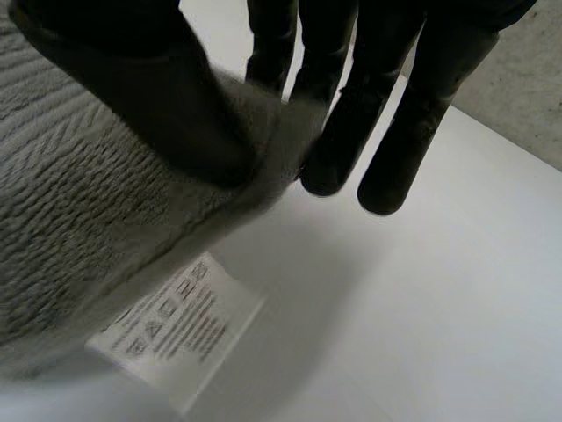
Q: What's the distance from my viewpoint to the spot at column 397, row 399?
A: about 24.8cm
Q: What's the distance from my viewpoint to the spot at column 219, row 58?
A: about 47.7cm
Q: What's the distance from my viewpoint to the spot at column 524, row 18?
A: about 48.3cm
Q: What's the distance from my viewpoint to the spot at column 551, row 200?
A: about 45.1cm
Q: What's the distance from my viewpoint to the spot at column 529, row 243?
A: about 38.7cm
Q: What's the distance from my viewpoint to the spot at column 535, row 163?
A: about 50.7cm
